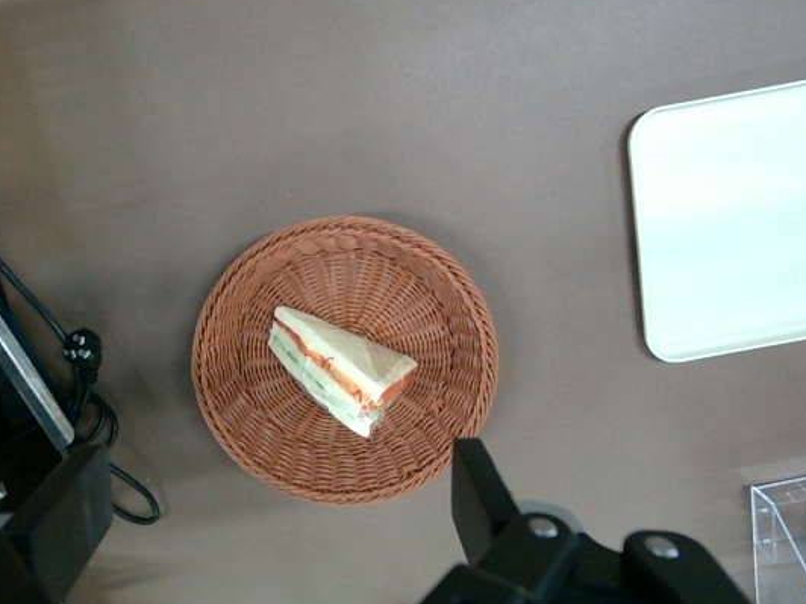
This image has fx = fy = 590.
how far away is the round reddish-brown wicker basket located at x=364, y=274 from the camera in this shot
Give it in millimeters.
584 millimeters
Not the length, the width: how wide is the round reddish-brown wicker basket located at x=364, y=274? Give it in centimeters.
29 centimeters
